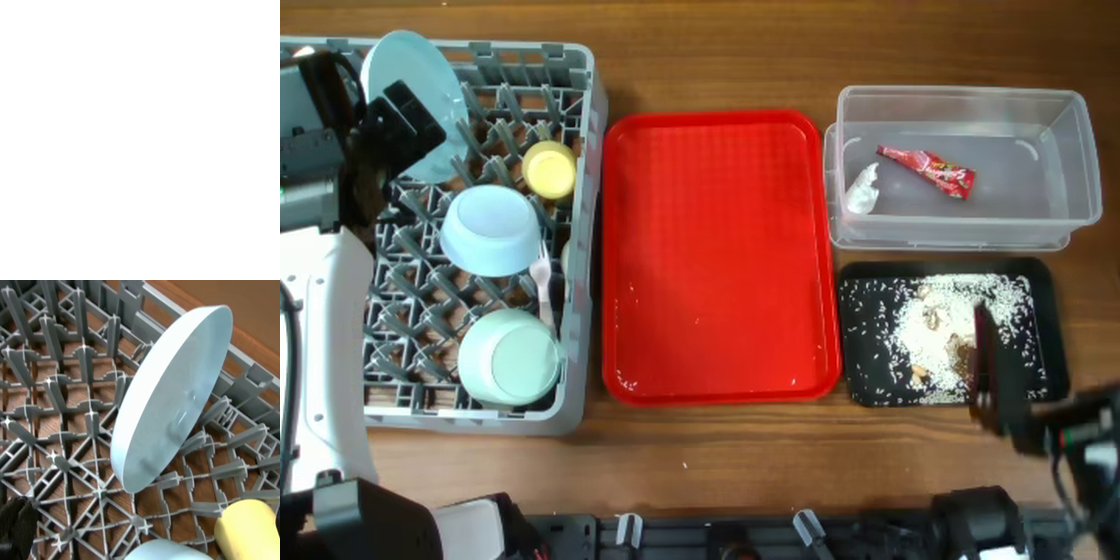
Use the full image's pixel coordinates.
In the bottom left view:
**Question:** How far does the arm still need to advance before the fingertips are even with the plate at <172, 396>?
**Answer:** About 7.5 in, forward only.

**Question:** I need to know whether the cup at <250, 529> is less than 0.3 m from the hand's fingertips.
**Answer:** yes

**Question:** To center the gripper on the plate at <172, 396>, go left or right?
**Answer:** Hmm, right.

